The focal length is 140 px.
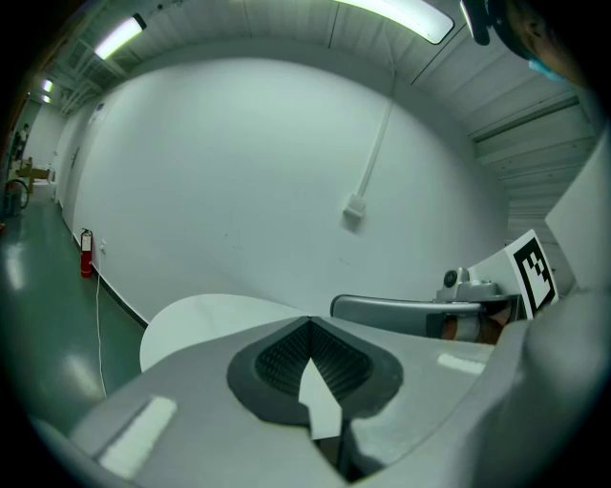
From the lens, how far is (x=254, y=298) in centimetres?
62.6

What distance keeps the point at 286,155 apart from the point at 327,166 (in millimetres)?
203

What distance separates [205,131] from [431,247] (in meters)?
1.473

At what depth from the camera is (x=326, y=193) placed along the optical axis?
65.1cm

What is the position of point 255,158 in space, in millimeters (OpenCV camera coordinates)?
(-254, -420, 612)

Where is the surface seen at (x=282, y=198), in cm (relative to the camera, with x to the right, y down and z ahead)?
(-11.9, -21.6, 64.1)

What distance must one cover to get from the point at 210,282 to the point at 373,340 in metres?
0.808

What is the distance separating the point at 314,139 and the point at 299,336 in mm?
794

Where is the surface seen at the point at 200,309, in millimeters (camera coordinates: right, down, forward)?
(-363, 217, 401)

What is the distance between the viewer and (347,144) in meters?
0.632

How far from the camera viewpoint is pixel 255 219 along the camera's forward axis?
0.642 metres

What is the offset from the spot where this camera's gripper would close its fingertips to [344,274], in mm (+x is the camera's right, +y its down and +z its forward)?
(172, 89, 588)

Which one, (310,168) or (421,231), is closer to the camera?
(310,168)

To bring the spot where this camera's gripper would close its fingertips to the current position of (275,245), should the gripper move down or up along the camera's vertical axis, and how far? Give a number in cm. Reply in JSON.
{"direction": "up", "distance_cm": 5.4}

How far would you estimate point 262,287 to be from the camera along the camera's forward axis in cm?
67.4

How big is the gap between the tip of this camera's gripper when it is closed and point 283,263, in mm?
576

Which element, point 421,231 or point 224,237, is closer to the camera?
point 224,237

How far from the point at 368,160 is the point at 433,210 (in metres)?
0.512

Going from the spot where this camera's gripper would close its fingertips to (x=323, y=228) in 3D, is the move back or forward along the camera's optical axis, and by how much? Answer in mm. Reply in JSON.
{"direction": "forward", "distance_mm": 558}

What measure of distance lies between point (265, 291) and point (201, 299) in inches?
11.72

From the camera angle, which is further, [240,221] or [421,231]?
[421,231]

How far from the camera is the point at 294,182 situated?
2.089ft

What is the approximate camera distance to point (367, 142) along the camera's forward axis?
0.636m

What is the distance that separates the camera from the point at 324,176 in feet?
2.108

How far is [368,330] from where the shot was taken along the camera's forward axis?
0.080m
